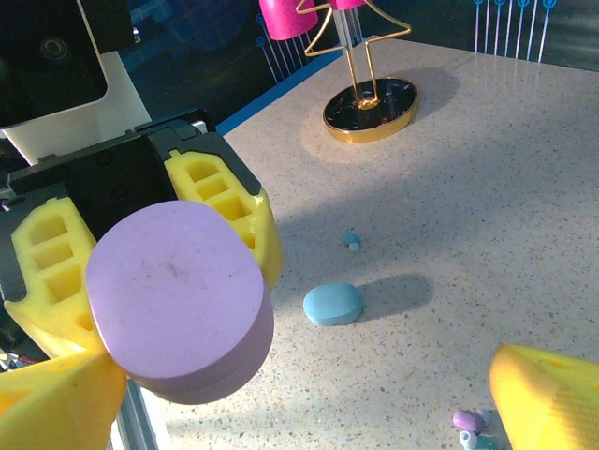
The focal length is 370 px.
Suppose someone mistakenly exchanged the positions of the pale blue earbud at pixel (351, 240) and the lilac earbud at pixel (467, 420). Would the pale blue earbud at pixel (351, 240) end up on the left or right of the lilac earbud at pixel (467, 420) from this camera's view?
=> right
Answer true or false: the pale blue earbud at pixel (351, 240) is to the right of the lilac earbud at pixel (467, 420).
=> false
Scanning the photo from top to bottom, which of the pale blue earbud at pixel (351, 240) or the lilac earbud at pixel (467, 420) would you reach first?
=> the pale blue earbud
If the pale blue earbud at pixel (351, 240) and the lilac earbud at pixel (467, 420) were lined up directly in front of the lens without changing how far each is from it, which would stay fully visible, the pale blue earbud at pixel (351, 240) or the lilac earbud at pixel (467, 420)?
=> the lilac earbud
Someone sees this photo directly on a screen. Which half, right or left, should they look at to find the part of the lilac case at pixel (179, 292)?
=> left
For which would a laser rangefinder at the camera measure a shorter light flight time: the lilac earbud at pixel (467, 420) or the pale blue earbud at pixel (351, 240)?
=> the lilac earbud
